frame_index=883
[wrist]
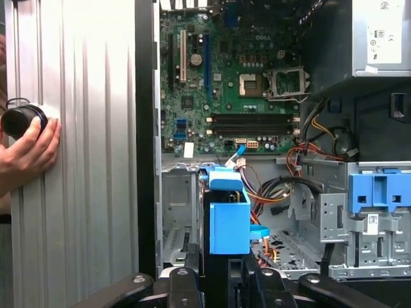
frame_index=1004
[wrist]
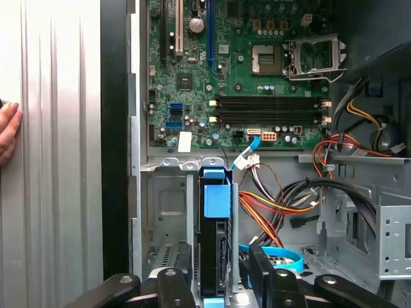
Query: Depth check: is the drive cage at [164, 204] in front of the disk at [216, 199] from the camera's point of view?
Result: nope
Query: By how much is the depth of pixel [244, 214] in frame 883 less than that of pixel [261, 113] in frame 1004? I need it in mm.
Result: 217
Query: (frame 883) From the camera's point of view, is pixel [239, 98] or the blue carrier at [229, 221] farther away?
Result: pixel [239, 98]
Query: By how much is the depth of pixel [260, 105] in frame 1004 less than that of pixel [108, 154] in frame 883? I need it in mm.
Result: 120
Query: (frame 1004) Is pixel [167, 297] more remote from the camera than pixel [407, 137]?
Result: nope
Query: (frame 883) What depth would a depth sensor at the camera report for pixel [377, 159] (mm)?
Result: 390
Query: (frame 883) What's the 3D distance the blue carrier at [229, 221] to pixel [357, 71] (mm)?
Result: 289
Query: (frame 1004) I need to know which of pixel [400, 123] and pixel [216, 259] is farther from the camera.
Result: pixel [400, 123]
